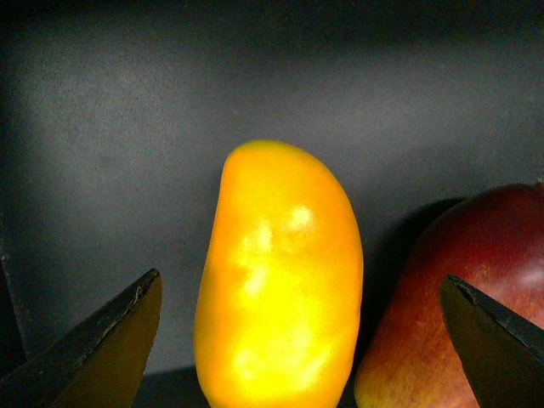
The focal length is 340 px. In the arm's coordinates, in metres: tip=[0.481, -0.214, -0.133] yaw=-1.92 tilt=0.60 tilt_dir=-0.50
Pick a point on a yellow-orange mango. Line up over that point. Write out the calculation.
Yellow-orange mango: pixel (277, 280)
Where the gripper would land: (296, 281)
Offset right in the image ≈ -0.005 m
Offset up in the image ≈ 0.000 m
Image right, in the arm's axes = (cos(yaw), sin(yaw)) = (cos(-1.92), sin(-1.92)) = (-0.342, -0.940)
Image up, in the arm's axes = (-sin(yaw), cos(yaw)) = (0.940, -0.342)
Move = offset right × image right + offset up × image up = -0.005 × (-0.342, -0.940) + 0.000 × (0.940, -0.342) = (0.002, 0.005) m
Goal = tip + move = (0.481, -0.214) + (0.002, 0.005) = (0.483, -0.209) m
Length of the move = √(0.002² + 0.005²) = 0.005 m
Already lined up (within 0.02 m)? 0.005 < 0.02, so yes
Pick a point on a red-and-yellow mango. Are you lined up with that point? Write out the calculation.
Red-and-yellow mango: pixel (416, 323)
Where the gripper would land: (296, 281)
Offset right in the image ≈ 0.049 m
Offset up in the image ≈ -0.018 m
Image right, in the arm's axes = (cos(yaw), sin(yaw)) = (cos(-1.92), sin(-1.92)) = (-0.342, -0.940)
Image up, in the arm's axes = (-sin(yaw), cos(yaw)) = (0.940, -0.342)
Move = offset right × image right + offset up × image up = 0.049 × (-0.342, -0.940) + (-0.018) × (0.940, -0.342) = (-0.034, -0.040) m
Goal = tip + move = (0.481, -0.214) + (-0.034, -0.040) = (0.447, -0.254) m
Length of the move = √((-0.034)² + (-0.040)²) = 0.052 m
Lined up (within 0.02 m)? 0.052 ≥ 0.02, so no
